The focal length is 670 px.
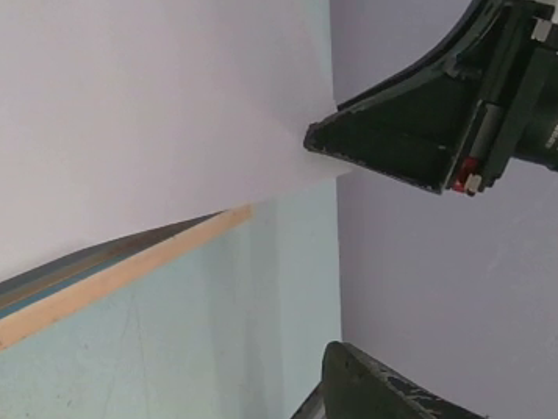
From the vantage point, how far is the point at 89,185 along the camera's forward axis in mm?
360

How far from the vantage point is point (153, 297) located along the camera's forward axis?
1.404 ft

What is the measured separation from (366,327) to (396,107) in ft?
1.777

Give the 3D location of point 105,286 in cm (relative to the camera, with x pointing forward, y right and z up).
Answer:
(34.6, -9.2, -4.1)

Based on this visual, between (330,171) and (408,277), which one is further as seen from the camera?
(408,277)

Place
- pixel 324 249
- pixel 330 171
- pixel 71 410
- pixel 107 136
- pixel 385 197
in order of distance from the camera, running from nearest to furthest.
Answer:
pixel 71 410 < pixel 107 136 < pixel 330 171 < pixel 324 249 < pixel 385 197

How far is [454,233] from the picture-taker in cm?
82.1

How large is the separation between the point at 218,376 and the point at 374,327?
0.395m

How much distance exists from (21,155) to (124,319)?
0.130 metres

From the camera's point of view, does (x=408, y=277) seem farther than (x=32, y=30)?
Yes

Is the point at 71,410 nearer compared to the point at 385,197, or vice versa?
the point at 71,410

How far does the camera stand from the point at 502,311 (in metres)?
0.822

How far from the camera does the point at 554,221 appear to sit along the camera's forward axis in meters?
0.785

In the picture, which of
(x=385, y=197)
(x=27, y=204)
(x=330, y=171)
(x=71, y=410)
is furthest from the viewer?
(x=385, y=197)

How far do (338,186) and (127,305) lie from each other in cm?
48.8

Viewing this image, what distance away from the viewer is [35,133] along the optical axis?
0.321 metres

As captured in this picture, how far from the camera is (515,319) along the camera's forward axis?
2.683 feet

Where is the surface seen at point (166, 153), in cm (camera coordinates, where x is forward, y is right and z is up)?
(42.0, -7.2, 3.5)

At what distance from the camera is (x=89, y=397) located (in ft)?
1.187

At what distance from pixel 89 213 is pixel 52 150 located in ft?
0.142

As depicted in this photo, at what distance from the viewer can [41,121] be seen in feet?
1.069

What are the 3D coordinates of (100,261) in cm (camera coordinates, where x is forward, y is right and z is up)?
(35.3, -9.7, -2.8)

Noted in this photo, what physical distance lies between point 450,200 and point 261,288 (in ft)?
1.017
